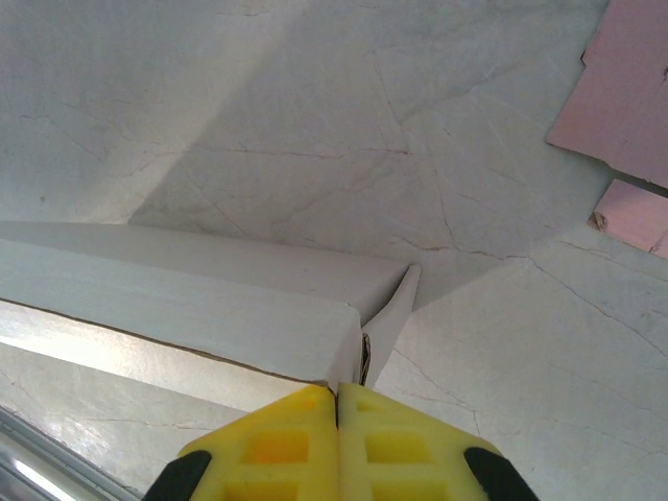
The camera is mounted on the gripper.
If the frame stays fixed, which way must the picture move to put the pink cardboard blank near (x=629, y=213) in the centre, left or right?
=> left
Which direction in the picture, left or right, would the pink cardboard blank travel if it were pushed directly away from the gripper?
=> right
